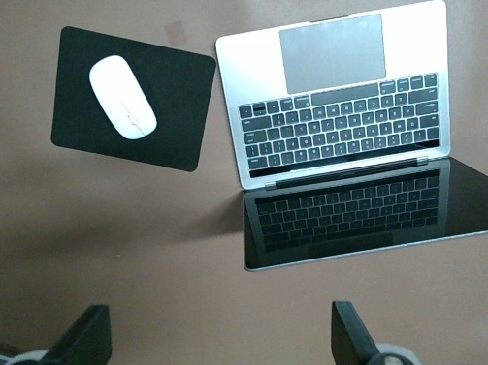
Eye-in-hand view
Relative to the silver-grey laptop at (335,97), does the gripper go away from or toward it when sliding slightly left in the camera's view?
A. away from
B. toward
A
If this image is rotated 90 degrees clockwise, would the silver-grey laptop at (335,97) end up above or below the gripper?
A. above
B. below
B
